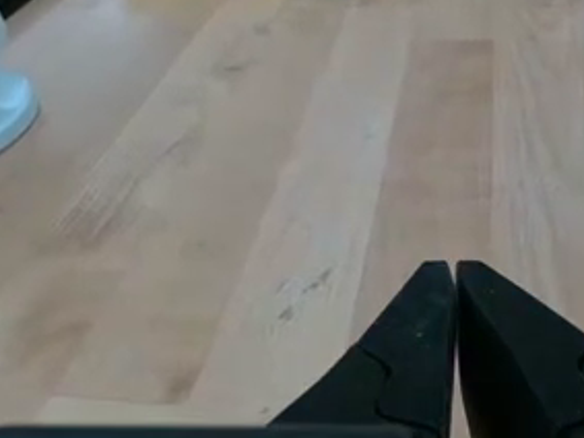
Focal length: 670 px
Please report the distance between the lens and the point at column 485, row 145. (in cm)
29.6 centimetres
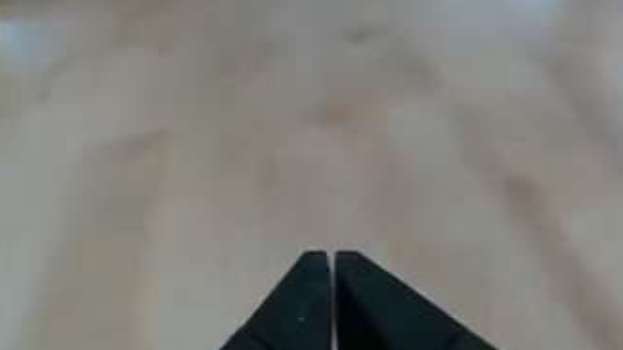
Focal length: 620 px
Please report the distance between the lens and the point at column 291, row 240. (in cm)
23.8 centimetres
